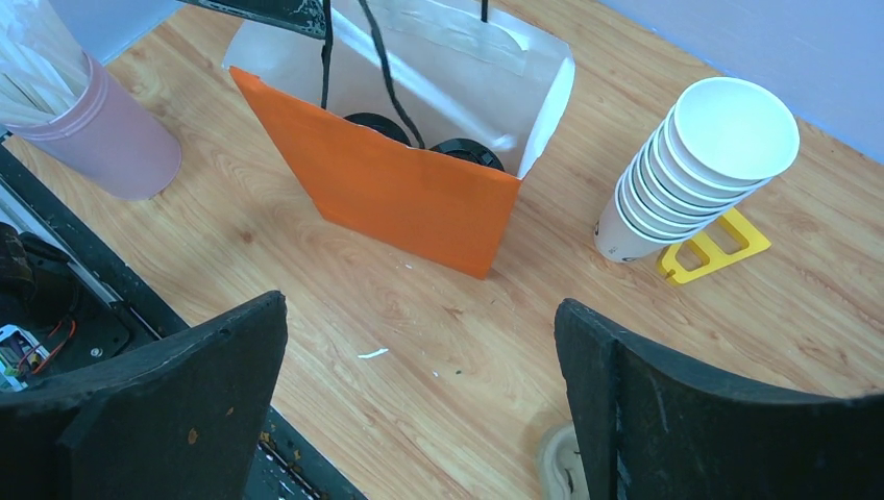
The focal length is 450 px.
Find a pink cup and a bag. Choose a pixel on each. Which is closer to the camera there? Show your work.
Pink cup: pixel (105, 138), depth: about 45.8 cm
Bag: pixel (480, 82), depth: about 37.5 cm
Compare the depths: 37.5 < 45.8
Closer to the camera: bag
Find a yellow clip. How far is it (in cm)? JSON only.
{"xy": [735, 223], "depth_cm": 53.2}
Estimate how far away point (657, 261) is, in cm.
52.6
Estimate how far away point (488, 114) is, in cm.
40.7
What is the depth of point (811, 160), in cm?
57.4
